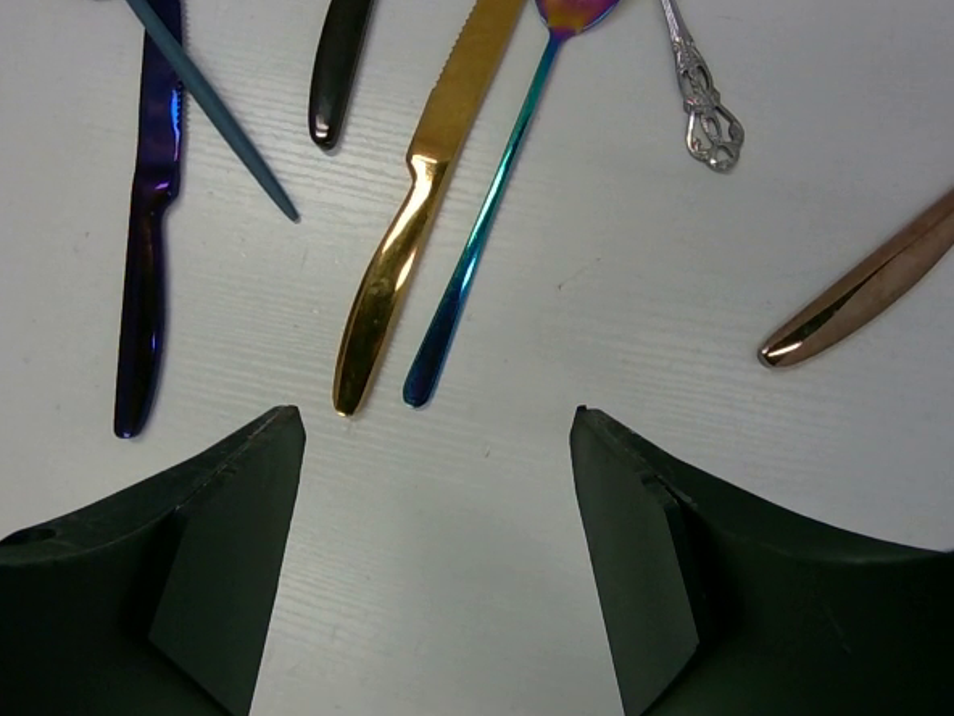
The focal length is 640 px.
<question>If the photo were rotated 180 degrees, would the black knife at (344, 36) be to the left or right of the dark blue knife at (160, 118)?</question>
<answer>left</answer>
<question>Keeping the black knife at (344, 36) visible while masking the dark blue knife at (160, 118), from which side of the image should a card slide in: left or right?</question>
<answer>left</answer>
